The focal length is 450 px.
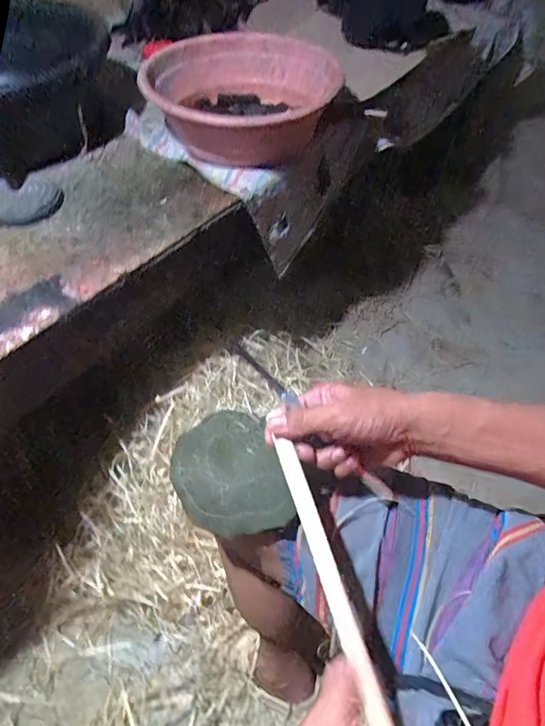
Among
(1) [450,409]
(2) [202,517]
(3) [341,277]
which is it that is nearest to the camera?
(1) [450,409]

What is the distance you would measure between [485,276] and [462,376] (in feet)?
1.856

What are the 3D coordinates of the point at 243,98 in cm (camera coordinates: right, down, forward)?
(-5.4, -48.3, 81.3)

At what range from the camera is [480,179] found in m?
1.609

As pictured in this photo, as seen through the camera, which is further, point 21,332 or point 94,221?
point 94,221

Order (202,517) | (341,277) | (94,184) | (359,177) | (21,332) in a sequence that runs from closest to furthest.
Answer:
(202,517), (21,332), (94,184), (359,177), (341,277)

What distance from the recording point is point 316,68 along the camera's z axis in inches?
29.24

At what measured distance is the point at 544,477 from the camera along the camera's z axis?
355 millimetres

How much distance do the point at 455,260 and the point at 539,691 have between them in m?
1.437

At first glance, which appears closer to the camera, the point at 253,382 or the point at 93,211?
the point at 93,211

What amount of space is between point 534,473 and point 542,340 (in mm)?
1130

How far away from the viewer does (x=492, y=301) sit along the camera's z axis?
1.587 metres

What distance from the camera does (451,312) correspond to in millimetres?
1427

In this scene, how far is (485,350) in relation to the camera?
4.040ft

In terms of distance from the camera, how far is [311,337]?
118.1cm

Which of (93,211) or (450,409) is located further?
(93,211)

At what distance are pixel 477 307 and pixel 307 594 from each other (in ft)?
4.371

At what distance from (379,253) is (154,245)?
100.2 centimetres

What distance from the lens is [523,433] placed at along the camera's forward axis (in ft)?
1.161

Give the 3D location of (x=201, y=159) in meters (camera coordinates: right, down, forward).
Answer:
(-0.112, -0.321, 0.704)

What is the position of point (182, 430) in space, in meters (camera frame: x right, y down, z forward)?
(-0.152, 0.114, 0.751)

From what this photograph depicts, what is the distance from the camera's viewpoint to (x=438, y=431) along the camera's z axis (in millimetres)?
367

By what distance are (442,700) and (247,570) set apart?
0.241 meters
